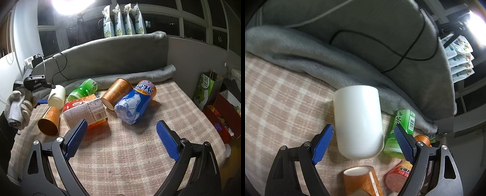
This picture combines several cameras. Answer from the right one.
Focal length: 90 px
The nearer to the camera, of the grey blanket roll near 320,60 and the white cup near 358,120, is the white cup.
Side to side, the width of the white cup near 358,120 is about 62 millimeters.
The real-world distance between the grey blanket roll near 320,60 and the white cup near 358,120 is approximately 108 millimeters.
